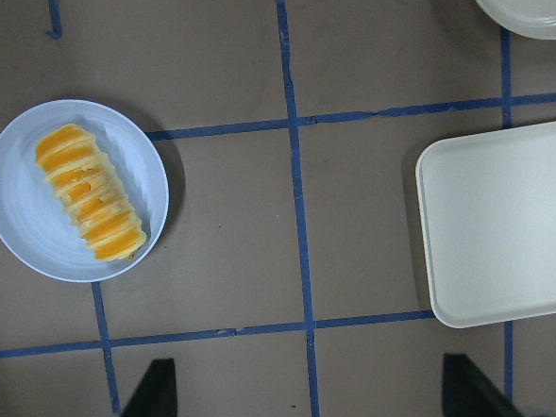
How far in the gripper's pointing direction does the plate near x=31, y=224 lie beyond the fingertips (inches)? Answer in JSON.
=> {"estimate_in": 13.5}
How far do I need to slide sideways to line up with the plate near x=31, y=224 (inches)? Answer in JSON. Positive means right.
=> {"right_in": -11.4}
